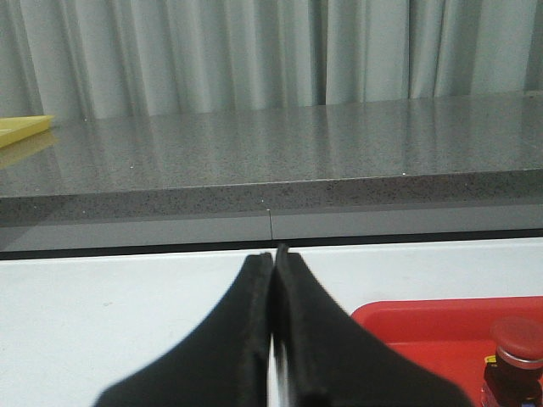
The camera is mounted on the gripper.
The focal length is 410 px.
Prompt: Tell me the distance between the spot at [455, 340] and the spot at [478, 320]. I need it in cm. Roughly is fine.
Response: 3 cm

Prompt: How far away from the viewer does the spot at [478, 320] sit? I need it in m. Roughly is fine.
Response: 0.38 m

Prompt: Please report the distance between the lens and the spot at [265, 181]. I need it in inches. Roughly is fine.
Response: 22 in

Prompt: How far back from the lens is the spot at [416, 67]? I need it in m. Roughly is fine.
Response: 1.08 m

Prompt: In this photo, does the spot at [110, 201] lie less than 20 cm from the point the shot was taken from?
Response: No

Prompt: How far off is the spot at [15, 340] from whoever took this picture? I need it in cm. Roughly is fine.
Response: 43 cm

